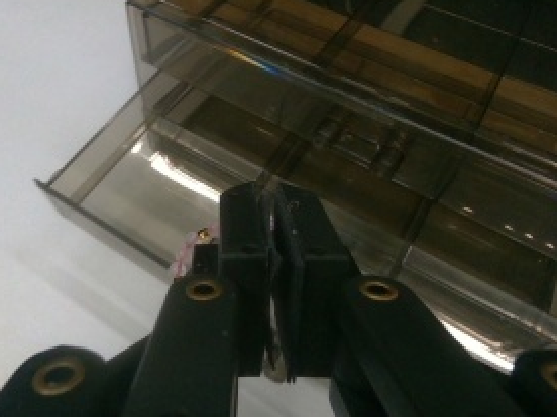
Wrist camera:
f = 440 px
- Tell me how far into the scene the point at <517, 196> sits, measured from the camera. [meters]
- 0.163 meters
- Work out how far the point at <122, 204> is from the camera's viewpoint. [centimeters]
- 24.7 centimeters
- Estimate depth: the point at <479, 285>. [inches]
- 9.7 inches
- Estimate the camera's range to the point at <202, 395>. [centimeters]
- 5.0 centimeters
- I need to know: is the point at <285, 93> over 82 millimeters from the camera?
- Yes
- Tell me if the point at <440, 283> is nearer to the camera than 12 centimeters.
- No
